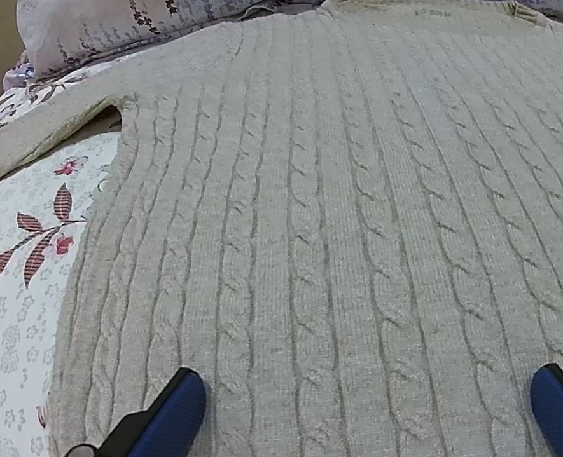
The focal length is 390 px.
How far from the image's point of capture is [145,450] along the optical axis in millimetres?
76

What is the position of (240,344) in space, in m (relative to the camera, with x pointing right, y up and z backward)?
(-0.014, -0.037, -0.123)

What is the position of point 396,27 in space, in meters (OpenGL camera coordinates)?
(0.092, 0.182, -0.305)

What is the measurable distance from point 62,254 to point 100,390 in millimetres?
92

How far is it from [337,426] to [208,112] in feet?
0.63

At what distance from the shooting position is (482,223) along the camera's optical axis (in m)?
0.14

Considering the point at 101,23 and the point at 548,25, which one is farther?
the point at 101,23

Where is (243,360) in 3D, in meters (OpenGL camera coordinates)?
(-0.013, -0.041, -0.120)

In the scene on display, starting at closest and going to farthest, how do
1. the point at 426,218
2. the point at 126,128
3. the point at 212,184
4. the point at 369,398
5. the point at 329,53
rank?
the point at 369,398 → the point at 426,218 → the point at 212,184 → the point at 126,128 → the point at 329,53

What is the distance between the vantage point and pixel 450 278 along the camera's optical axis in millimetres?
123

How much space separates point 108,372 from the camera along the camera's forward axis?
4.84 inches

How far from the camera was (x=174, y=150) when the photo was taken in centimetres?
20.8

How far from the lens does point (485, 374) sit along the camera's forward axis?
98mm

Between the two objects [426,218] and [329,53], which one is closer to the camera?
[426,218]

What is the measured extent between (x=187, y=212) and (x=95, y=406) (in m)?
0.09

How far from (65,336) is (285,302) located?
0.301ft

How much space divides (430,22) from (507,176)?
0.23 metres

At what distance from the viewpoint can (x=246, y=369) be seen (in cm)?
11.7

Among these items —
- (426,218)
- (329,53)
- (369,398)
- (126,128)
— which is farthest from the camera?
(329,53)

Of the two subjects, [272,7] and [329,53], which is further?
[272,7]

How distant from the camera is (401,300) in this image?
12.2cm

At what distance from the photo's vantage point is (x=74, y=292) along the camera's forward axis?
0.15 m

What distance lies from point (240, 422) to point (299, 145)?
0.431ft
